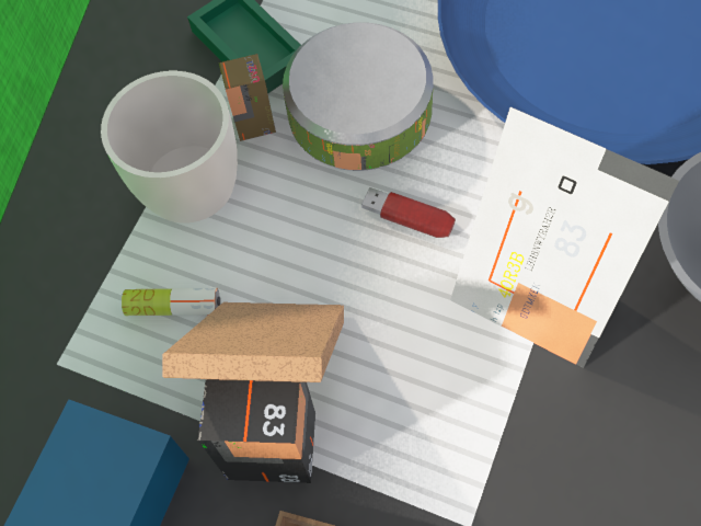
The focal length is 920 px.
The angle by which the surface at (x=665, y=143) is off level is 23 deg.
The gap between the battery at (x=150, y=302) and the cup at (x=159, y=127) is 4.1 cm.
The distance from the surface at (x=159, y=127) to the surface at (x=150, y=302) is 10.6 cm.
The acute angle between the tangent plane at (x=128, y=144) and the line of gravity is 5 deg.
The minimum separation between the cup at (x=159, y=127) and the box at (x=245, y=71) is 0.6 cm.
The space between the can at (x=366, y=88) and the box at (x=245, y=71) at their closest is 0.8 cm.
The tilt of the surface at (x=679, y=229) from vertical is 33 deg.
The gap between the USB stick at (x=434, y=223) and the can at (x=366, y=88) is 1.3 cm.
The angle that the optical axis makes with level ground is 64 deg.
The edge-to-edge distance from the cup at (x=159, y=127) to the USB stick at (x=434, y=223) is 7.2 cm.
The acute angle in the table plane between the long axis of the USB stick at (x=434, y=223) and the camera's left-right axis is 24 deg.
